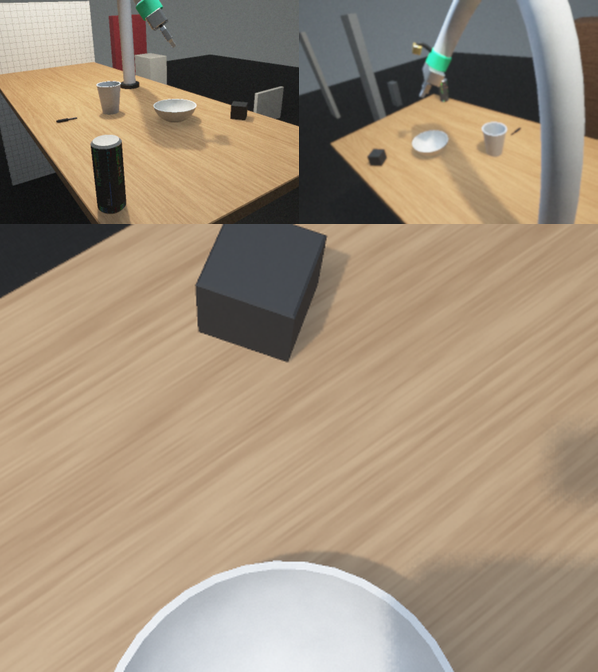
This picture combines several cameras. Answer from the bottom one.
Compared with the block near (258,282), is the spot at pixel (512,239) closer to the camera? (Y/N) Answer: N
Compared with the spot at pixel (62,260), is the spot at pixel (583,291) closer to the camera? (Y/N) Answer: Y
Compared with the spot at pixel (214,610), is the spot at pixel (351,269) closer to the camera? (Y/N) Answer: N
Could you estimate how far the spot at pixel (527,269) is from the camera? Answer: 44.4 cm
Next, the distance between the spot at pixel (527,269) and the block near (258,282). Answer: 15.4 cm
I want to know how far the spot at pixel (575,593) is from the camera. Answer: 38.7 cm
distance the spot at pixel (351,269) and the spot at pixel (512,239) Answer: 8.9 cm
